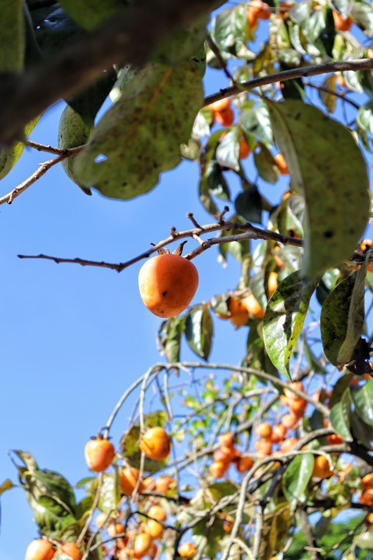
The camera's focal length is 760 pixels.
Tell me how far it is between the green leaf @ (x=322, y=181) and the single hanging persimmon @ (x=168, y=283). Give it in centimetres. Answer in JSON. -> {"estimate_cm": 23.7}
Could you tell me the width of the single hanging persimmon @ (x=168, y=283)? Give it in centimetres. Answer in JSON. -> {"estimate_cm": 5.6}
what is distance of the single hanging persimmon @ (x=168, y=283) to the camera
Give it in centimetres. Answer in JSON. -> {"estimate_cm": 71.1}
